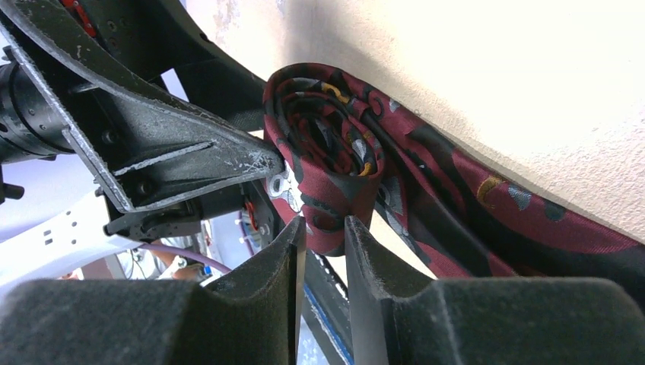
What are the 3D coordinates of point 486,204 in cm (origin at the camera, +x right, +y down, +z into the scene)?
(6.1, 0.6, 12.8)

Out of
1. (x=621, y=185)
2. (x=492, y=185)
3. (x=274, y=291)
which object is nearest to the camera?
(x=274, y=291)

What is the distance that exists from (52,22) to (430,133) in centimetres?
15.8

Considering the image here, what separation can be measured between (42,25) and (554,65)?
180mm

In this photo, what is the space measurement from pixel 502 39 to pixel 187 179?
0.150 metres

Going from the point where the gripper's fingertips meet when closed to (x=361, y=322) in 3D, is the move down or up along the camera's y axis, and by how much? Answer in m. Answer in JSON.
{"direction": "down", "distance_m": 0.021}

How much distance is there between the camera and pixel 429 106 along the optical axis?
0.147 m

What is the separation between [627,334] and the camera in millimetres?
30

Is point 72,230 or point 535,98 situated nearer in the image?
point 535,98

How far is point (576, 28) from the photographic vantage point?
0.093m

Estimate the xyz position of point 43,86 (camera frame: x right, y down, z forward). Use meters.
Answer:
(-0.114, -0.041, 0.131)

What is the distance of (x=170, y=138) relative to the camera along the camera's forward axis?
0.508 ft

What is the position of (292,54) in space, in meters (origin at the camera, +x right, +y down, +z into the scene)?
(-0.027, -0.099, 0.244)

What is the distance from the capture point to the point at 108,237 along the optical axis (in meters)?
0.335

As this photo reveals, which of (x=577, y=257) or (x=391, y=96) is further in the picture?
(x=391, y=96)

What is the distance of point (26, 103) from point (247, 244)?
357 mm

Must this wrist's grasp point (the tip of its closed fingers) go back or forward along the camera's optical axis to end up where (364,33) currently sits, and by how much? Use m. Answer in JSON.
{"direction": "forward", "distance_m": 0.021}

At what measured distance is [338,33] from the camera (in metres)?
0.190

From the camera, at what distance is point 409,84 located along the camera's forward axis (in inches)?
6.03

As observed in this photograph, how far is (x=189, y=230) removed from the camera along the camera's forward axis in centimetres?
38.3

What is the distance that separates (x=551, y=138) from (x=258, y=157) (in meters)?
0.116

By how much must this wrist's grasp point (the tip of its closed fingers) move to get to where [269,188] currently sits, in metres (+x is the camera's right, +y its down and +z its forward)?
(-0.029, -0.015, 0.020)

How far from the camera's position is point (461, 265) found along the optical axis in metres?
0.138

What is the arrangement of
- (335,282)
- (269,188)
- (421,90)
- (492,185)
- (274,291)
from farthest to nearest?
(335,282) > (269,188) > (421,90) > (492,185) > (274,291)

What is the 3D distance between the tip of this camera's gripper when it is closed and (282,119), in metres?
0.052

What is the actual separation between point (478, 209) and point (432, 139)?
0.035 metres
